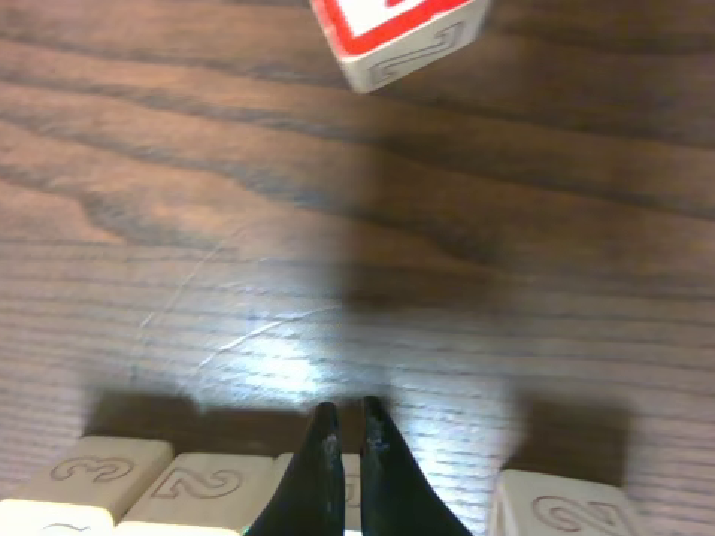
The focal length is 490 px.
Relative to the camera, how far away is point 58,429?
0.137 metres

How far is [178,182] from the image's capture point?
12.3 centimetres

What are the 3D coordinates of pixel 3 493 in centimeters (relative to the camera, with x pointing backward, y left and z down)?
(-14.3, 10.8, 6.9)

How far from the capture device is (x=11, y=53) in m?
0.123

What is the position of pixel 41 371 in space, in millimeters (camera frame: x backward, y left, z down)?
(-135, 91, 30)

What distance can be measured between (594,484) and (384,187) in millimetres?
90

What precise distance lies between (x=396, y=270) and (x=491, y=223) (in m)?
0.025

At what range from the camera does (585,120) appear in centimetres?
11.1

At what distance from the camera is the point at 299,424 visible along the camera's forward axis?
129mm

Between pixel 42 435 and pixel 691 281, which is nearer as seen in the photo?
pixel 691 281

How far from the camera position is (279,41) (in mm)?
116

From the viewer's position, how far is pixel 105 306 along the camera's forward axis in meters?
0.130

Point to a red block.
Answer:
(394, 33)

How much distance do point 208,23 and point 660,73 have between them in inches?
4.14

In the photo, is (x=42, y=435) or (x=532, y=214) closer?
(x=532, y=214)

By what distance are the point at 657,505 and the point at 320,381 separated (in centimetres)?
8.9

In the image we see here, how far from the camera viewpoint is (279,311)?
125 mm
